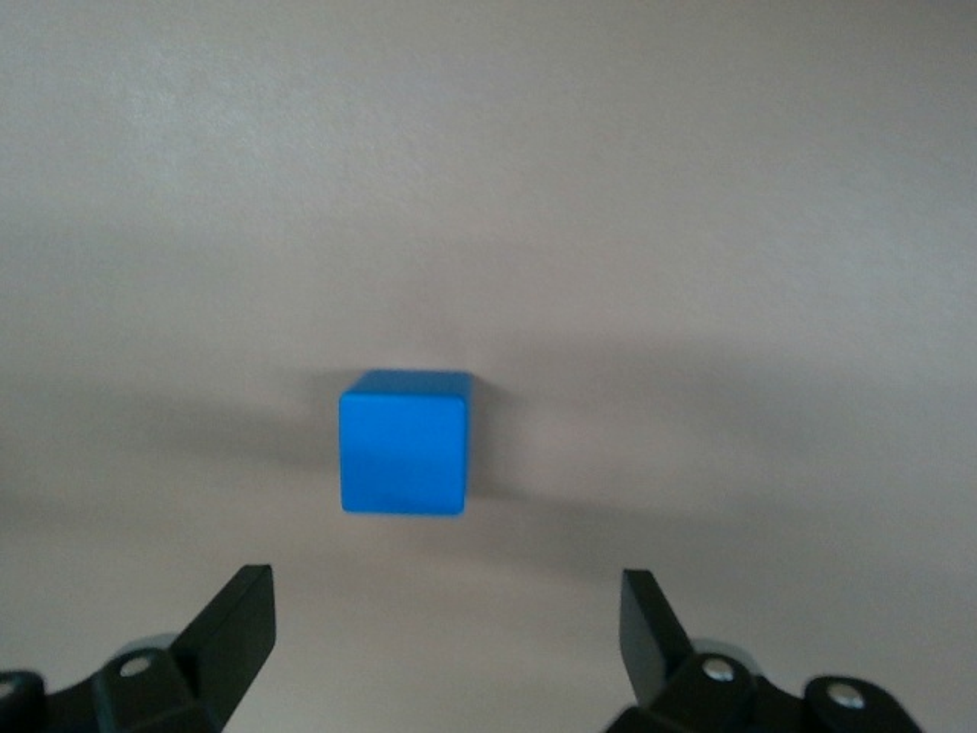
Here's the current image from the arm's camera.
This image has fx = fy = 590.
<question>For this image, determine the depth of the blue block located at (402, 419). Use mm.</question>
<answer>Roughly 222 millimeters.</answer>
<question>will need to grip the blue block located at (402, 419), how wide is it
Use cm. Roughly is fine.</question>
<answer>Probably around 5 centimeters.</answer>
